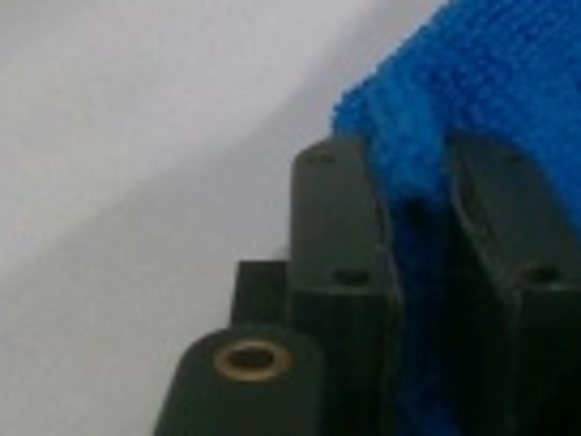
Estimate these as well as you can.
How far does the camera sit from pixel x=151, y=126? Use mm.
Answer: 117
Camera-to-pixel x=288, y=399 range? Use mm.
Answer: 63
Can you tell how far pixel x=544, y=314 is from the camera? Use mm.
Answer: 71
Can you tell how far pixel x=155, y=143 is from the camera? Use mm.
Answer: 117
